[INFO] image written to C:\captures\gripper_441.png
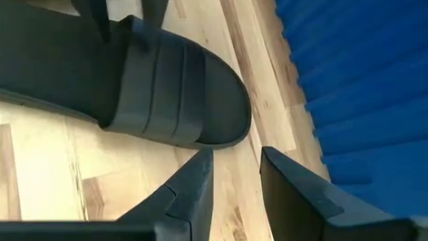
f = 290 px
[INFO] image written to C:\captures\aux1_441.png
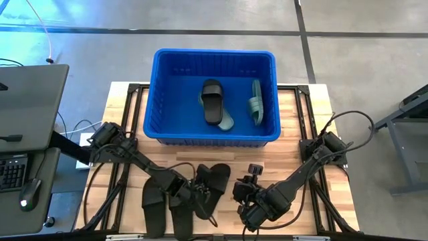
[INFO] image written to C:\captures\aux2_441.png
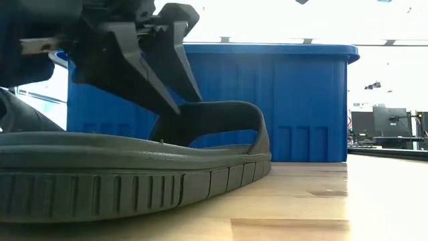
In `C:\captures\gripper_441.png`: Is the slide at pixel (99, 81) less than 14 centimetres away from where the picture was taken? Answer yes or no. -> no
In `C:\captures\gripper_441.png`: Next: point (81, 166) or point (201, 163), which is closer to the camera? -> point (201, 163)
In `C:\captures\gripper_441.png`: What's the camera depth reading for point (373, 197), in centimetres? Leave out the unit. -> 27.8
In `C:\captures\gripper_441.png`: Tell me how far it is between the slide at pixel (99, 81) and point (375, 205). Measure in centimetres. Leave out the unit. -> 27.0
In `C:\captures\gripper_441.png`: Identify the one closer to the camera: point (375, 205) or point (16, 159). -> point (16, 159)
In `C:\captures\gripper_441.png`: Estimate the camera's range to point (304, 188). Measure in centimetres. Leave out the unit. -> 7.3
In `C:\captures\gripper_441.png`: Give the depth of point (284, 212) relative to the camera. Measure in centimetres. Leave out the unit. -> 8.2
